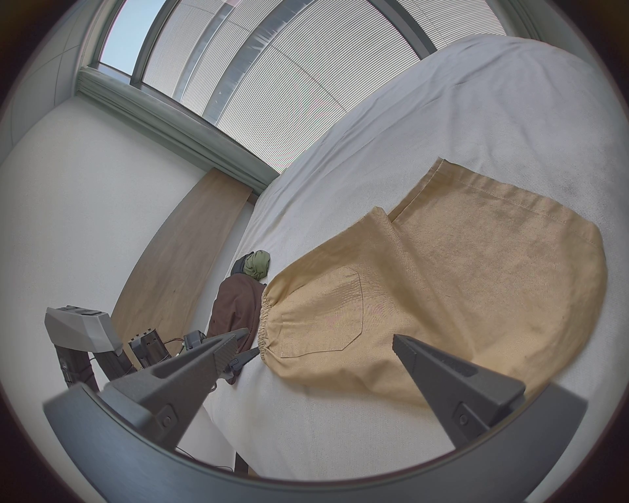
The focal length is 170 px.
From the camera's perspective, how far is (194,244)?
2.926ft

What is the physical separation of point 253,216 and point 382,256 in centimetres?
106.2

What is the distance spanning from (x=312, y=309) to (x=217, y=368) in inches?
7.48

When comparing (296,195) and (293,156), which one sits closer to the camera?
(296,195)

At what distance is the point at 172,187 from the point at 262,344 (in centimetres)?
129.1

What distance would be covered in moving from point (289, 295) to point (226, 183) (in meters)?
1.282

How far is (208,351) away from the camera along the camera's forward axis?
0.064 meters

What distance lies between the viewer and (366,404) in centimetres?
14.4

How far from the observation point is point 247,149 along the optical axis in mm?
1171

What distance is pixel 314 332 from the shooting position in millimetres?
229

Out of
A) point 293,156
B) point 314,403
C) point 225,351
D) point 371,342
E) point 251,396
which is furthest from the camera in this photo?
point 293,156

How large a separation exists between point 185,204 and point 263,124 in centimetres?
77.9

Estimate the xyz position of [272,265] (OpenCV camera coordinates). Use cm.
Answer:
(-12.4, 4.2, 50.2)

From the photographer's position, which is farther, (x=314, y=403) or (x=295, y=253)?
(x=295, y=253)

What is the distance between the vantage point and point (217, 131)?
1031 millimetres

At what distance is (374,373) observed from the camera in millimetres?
125

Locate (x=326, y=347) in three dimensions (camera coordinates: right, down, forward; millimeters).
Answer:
(15, 118, 193)

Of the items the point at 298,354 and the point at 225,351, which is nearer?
the point at 225,351

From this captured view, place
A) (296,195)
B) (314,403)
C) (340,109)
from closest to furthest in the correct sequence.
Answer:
1. (314,403)
2. (296,195)
3. (340,109)

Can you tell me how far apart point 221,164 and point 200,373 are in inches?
57.69

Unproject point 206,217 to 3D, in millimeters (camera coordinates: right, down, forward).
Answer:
(-720, -227, 1008)

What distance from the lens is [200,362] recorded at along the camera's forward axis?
0.055 metres

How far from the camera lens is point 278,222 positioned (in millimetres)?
641
